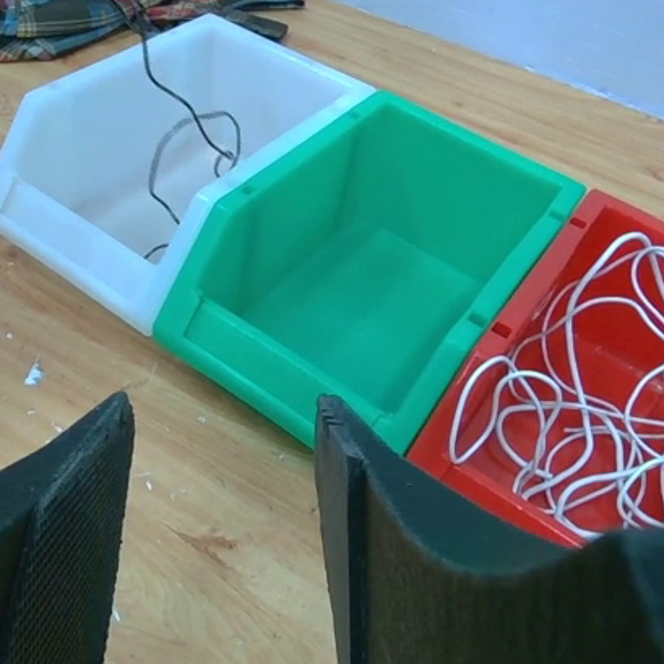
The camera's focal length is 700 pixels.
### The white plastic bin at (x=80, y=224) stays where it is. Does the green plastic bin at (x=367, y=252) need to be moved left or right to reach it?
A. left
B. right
A. left

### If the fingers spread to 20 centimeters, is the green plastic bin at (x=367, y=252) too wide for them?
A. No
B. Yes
A. No

